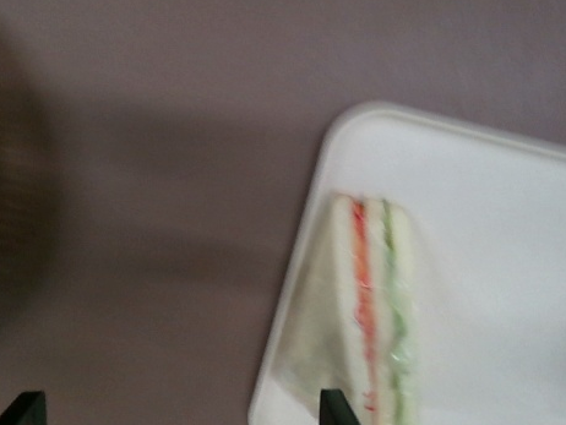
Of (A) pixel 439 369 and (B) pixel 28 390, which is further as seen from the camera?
(B) pixel 28 390

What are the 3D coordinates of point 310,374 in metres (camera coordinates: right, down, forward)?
(0.019, 0.116, 0.346)

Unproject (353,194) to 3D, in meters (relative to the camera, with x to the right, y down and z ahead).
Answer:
(0.046, -0.012, 0.316)

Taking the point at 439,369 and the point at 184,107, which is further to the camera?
the point at 439,369

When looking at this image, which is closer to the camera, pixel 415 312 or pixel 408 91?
pixel 408 91

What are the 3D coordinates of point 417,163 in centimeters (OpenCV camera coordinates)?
(8.5, -3.1, 30.9)

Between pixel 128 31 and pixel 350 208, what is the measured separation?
0.608ft

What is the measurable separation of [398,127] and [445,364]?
16.8 cm

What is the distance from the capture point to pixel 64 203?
32.6 centimetres

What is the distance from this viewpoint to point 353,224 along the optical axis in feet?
1.042

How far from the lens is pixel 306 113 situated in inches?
12.06

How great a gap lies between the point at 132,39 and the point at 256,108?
0.092m

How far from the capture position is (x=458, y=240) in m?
0.320

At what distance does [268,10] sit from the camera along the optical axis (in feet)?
0.961

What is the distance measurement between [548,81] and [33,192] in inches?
13.55

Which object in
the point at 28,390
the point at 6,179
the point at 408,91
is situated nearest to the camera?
the point at 408,91

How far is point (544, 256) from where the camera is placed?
1.049ft

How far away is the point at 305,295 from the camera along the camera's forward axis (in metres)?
0.332

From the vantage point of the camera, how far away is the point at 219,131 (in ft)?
1.021

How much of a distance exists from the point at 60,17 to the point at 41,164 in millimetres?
99

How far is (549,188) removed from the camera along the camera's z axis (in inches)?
12.20

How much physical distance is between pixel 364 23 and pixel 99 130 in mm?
185

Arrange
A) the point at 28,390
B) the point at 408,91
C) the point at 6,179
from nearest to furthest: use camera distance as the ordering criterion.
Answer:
1. the point at 408,91
2. the point at 6,179
3. the point at 28,390
